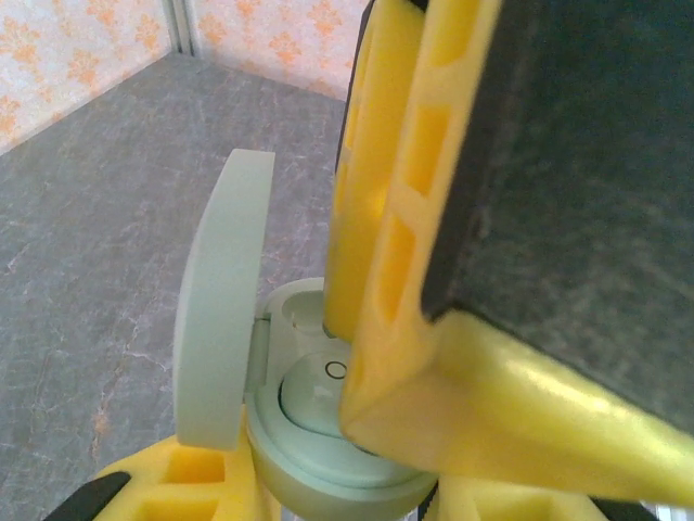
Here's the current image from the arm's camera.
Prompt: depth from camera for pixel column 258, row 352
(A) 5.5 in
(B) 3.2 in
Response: B

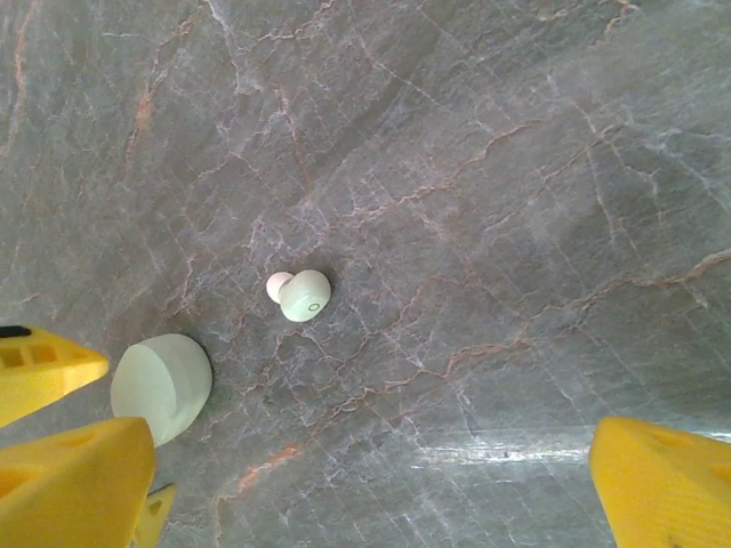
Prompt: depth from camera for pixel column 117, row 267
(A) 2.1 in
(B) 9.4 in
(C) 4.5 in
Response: B

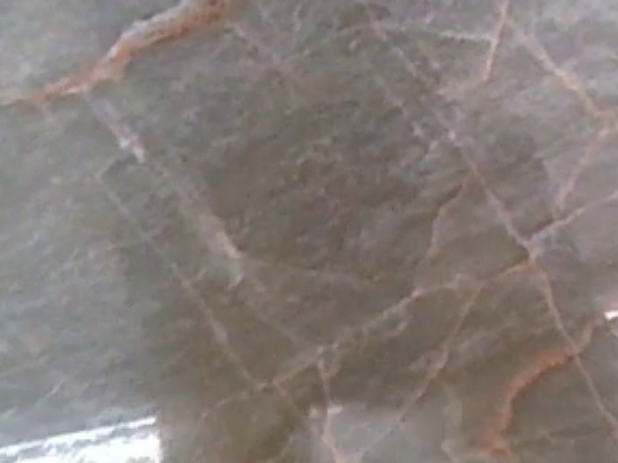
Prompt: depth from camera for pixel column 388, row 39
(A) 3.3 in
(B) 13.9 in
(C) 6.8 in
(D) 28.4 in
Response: A

